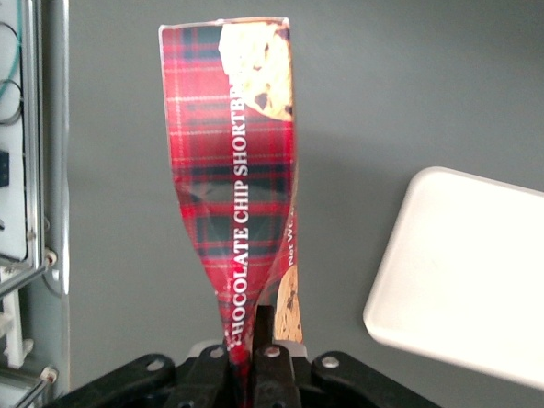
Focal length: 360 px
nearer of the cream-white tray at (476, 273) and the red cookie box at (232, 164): the red cookie box
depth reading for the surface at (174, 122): 0.108 metres
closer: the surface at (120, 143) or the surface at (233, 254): the surface at (233, 254)
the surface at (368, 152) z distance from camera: 0.459 metres
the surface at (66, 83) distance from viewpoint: 0.492 metres
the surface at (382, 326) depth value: 0.504 metres
